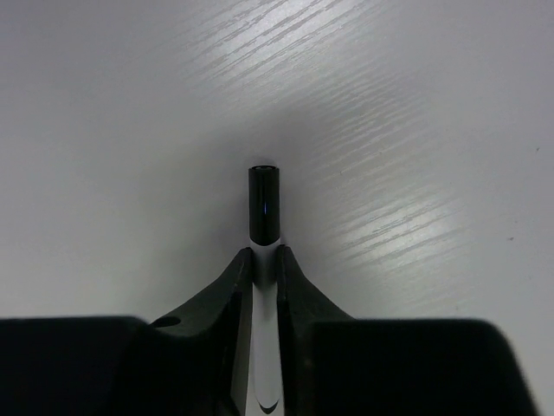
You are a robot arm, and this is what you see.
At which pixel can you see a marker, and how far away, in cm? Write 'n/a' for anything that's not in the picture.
(266, 329), 15 cm
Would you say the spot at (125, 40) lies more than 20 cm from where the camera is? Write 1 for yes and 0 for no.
0
